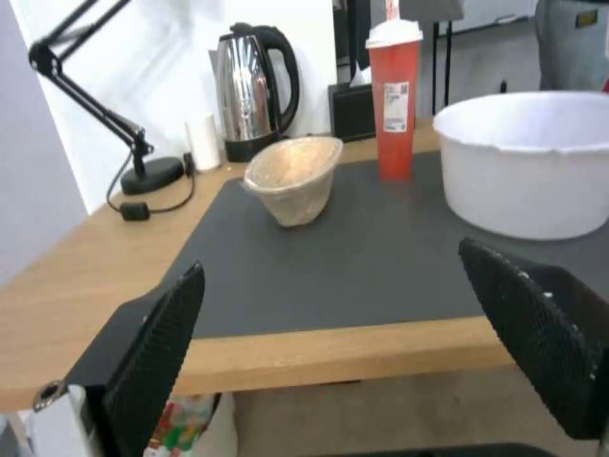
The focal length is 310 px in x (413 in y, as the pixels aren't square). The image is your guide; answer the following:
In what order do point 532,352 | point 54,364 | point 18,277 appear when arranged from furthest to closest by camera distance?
1. point 18,277
2. point 54,364
3. point 532,352

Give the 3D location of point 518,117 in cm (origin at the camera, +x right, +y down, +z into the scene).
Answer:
(33.1, -13.4, 48.3)

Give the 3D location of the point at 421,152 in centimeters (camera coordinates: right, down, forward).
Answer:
(23.9, -12.3, 64.3)

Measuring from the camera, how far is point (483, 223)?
38.3 centimetres

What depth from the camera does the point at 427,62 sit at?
8.595 feet

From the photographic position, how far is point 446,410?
3.648 feet

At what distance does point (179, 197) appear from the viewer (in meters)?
0.66

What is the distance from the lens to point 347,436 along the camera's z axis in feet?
3.57

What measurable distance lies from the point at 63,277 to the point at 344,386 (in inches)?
39.92

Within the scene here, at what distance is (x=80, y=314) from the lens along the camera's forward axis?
14.99 inches

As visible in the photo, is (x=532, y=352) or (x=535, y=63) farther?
(x=535, y=63)

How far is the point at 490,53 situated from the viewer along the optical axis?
2.88 metres

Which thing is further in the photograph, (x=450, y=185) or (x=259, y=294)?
(x=450, y=185)

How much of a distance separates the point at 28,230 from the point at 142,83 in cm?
45.4

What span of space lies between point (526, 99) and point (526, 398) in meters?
0.98

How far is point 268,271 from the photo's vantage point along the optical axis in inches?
15.37

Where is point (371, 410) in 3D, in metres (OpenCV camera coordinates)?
(0.241, 0.494, 1.144)

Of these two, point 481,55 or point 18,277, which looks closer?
point 18,277

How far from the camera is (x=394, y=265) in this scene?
0.36 metres

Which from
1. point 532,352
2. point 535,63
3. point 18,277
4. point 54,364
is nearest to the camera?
point 532,352

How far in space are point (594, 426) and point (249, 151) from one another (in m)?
0.75

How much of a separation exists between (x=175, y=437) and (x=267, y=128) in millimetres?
625

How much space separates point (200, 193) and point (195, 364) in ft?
1.37
